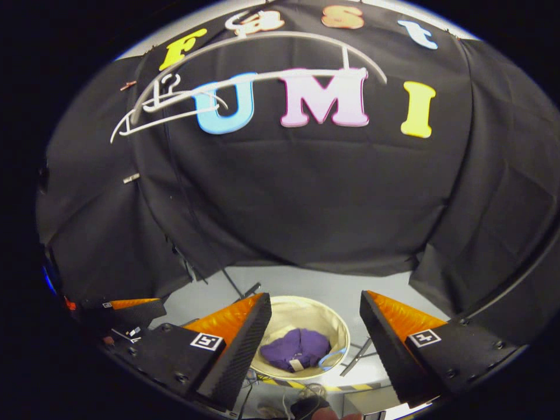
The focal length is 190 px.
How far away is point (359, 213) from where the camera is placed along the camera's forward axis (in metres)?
0.661

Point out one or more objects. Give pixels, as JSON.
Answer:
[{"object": "laundry hamper", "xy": [299, 312]}, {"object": "purple clothes", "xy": [294, 349]}, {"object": "white hangers", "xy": [263, 70]}]

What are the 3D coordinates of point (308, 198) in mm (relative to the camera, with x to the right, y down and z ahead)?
(101, -47, 669)

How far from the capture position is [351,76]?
0.402 meters

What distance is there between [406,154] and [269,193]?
513mm

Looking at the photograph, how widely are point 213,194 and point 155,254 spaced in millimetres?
489

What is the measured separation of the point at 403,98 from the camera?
0.391 metres

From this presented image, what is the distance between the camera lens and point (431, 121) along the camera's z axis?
0.403m

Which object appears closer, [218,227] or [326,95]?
[326,95]

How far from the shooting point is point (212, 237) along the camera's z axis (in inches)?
33.19

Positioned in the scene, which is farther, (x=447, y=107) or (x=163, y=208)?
(x=163, y=208)

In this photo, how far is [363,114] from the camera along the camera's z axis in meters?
0.464

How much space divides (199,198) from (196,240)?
244 mm

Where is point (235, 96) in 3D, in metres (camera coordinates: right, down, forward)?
(-0.171, -0.431, 0.512)

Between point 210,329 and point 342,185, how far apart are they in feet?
2.024

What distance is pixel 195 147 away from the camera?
0.642 metres

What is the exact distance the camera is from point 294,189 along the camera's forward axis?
660 mm
